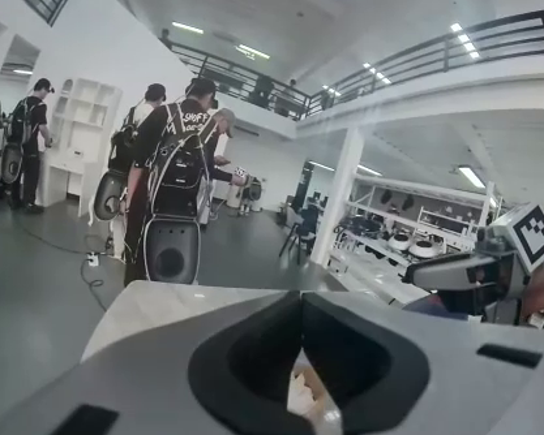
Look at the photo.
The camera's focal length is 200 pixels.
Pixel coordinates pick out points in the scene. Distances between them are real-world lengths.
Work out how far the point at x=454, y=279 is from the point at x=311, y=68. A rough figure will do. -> Straight line: 726 cm.
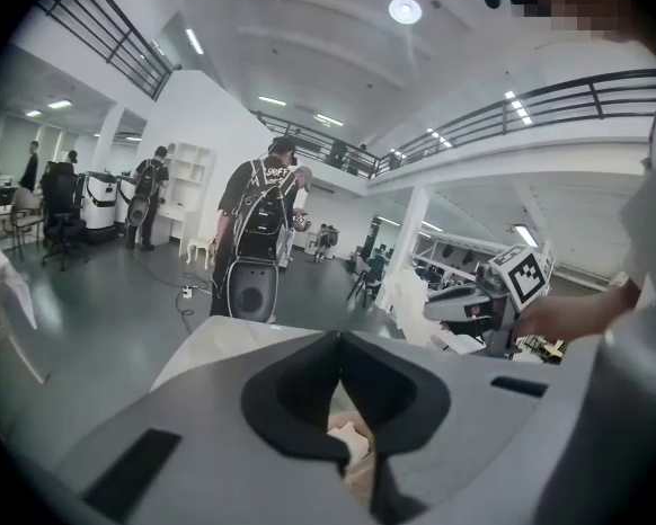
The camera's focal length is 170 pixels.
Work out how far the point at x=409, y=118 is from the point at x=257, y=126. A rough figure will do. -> Straight line: 447 cm.
